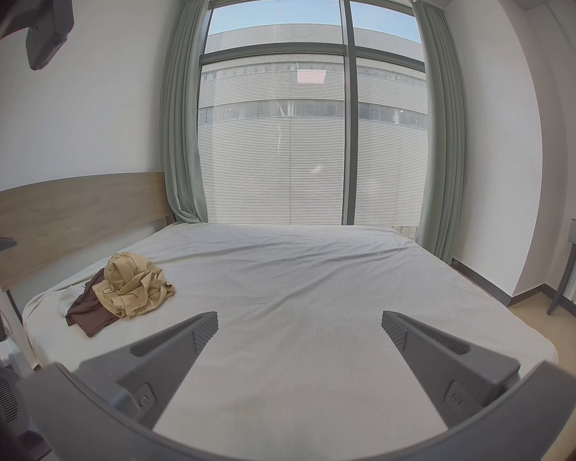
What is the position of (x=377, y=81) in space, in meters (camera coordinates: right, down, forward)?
(0.781, -1.331, 1.149)

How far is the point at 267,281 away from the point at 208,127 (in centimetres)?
153.7

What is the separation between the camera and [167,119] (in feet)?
3.962

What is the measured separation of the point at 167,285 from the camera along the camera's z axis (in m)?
0.552

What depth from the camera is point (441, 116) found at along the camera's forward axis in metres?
1.027

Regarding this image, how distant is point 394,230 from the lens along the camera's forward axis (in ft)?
4.178

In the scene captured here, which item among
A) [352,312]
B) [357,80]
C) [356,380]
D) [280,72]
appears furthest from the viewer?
[280,72]

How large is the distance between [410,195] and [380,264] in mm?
1029

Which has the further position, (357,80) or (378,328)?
(357,80)

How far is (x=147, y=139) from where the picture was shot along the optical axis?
1151 mm

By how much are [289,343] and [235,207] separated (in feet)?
4.642

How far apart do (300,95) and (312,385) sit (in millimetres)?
1838

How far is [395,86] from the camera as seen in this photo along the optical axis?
1140 millimetres

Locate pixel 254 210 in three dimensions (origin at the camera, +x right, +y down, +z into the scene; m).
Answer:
(-0.311, -0.186, 1.624)

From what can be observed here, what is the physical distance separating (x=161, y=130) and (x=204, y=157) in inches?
18.94

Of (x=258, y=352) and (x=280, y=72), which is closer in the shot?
(x=258, y=352)

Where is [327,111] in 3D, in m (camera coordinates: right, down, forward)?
(0.340, -1.055, 1.354)

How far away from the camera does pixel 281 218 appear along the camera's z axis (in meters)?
1.629

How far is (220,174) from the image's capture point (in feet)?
5.100

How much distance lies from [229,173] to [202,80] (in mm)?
1021

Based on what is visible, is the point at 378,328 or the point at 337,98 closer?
the point at 378,328

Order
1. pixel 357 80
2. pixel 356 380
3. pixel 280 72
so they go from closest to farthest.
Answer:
pixel 356 380
pixel 357 80
pixel 280 72

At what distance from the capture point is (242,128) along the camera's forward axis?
1437 mm
